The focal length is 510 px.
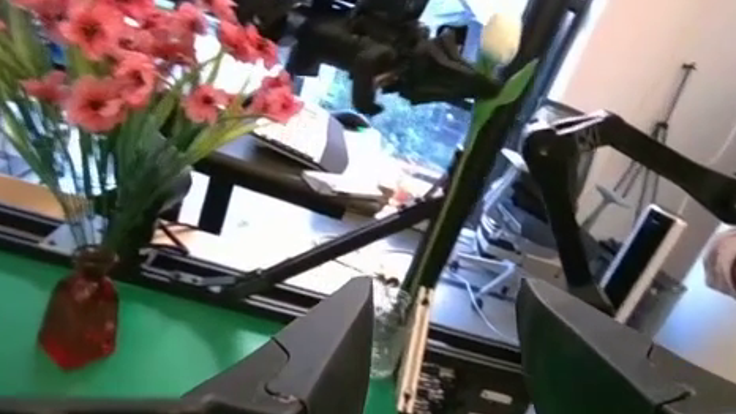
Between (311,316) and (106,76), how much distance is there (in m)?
0.29

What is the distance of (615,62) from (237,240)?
9.797ft

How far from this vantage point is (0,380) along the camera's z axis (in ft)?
1.51

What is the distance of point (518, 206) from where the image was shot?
2.72 m

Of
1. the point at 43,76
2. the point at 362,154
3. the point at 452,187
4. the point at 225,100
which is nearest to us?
the point at 43,76

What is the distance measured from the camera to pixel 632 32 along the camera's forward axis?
2.98 metres

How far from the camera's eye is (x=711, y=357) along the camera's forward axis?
2.80 m

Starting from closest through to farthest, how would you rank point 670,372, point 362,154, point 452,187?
point 670,372 → point 452,187 → point 362,154

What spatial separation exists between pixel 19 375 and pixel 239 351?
205 mm

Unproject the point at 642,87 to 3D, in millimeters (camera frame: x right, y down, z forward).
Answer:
(1712, -745, 3088)

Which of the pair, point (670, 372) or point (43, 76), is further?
point (43, 76)

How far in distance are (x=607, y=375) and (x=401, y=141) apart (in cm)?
347.5

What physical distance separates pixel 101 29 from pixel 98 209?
192 millimetres

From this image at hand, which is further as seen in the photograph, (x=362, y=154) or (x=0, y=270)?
(x=362, y=154)

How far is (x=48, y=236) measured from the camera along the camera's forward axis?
64.0cm

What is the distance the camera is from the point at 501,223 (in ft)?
9.46

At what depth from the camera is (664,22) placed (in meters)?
2.93

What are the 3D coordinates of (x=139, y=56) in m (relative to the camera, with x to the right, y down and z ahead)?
(-0.131, -0.086, 0.301)

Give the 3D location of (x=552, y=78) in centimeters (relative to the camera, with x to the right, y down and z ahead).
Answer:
(117.5, -82.1, 320.1)

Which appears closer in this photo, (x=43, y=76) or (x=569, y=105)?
(x=43, y=76)

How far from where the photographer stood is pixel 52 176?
41.3 cm

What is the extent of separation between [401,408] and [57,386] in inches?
13.82

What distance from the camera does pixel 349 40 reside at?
0.49 meters
